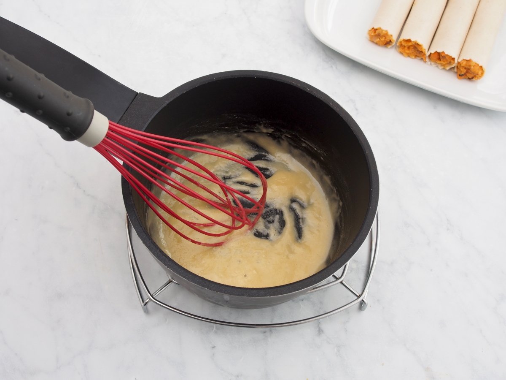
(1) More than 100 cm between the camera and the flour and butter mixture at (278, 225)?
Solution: No.
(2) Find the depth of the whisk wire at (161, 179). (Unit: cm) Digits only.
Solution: 45.6
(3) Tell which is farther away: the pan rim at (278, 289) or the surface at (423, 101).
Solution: surface at (423, 101)
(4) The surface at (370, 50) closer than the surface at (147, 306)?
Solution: No.
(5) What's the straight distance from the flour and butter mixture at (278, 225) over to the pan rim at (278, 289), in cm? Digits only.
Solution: 10.6
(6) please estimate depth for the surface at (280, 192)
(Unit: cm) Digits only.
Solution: 54.8
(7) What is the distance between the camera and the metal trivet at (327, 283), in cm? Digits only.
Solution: 51.9
